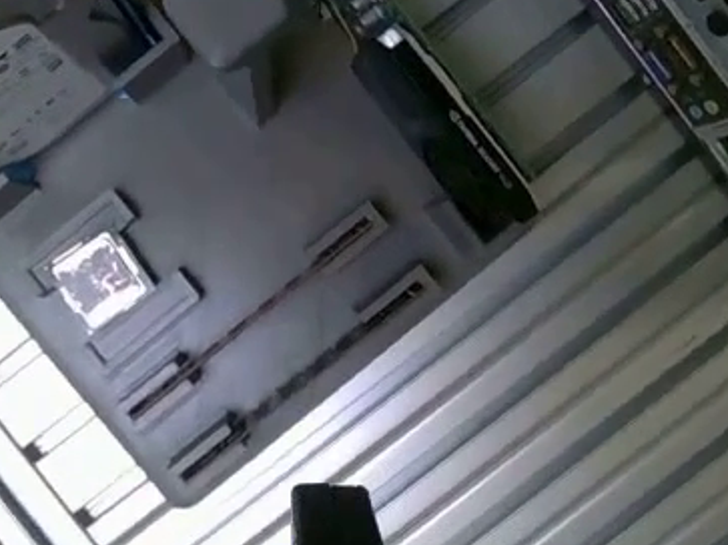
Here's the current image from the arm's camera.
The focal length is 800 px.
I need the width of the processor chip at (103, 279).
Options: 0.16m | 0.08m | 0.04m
0.04m
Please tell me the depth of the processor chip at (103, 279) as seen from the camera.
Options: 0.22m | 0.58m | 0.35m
0.35m
